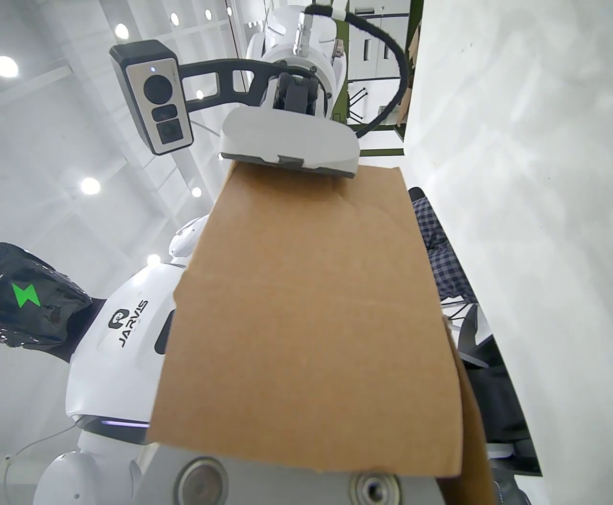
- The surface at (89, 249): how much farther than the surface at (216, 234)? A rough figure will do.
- 3.3m
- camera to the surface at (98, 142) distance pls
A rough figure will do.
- 3.6m
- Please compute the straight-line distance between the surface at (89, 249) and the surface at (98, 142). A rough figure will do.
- 1.8m
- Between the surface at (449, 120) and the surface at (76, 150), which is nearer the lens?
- the surface at (449, 120)
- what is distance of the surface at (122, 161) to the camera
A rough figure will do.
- 3.9m
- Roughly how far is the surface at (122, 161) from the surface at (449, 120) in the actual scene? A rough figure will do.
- 5.2m
